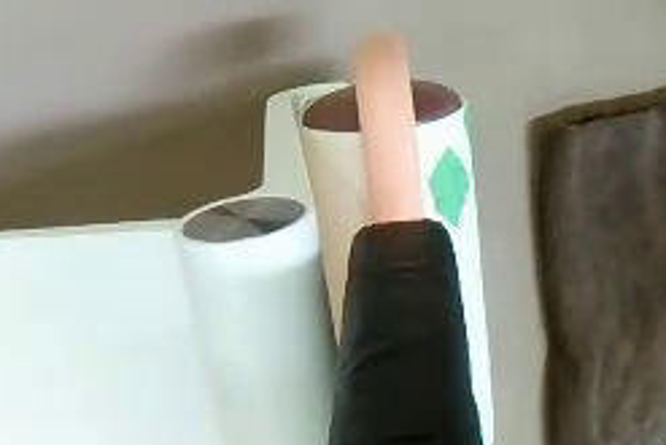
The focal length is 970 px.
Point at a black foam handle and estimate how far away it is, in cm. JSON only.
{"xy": [405, 416], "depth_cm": 12.1}
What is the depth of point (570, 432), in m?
0.39
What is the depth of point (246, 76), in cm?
25.7
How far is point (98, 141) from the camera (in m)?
0.23
